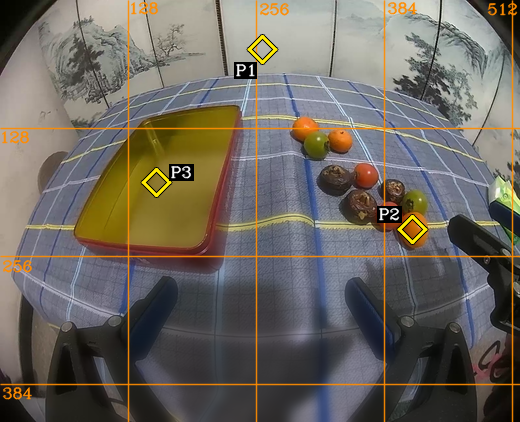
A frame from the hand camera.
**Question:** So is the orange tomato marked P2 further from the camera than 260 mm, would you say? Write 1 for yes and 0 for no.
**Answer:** 0

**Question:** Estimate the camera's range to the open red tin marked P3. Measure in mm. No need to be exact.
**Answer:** It's 251 mm away.

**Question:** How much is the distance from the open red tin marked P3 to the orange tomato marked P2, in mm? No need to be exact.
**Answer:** Straight line: 325 mm.

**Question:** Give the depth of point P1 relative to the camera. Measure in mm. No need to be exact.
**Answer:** About 652 mm from the camera.

